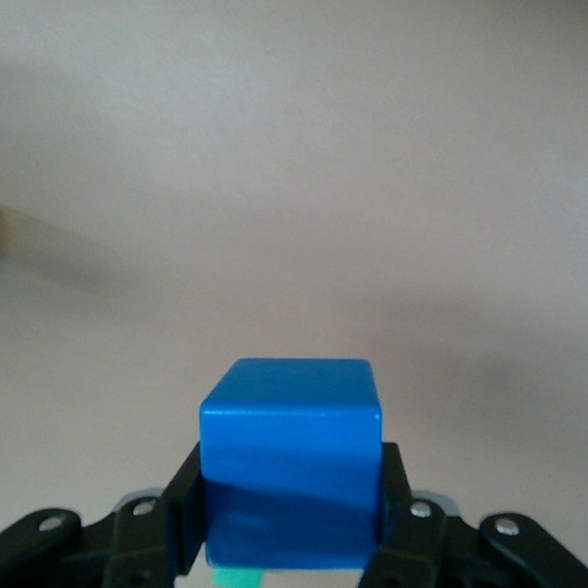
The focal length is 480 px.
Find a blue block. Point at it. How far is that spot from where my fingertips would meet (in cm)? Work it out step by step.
Where the fingertips would meet: pixel (300, 468), depth ~ 16.4 cm
Blue block: pixel (292, 428), depth ~ 13.1 cm
Forward = object depth - fingertip depth = 13.1 - 16.4 = -3.3 cm
Right of the fingertips ~ 0.0 cm
Down from the fingertips ~ -2.3 cm
Total distance = sqrt(forward**2 + right**2 + down**2) = sqrt((-3.3)**2 + 0.0**2 + (-2.3)**2) = 4.0 cm
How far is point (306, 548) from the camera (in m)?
0.13
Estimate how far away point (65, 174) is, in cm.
44.3
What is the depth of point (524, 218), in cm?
42.6
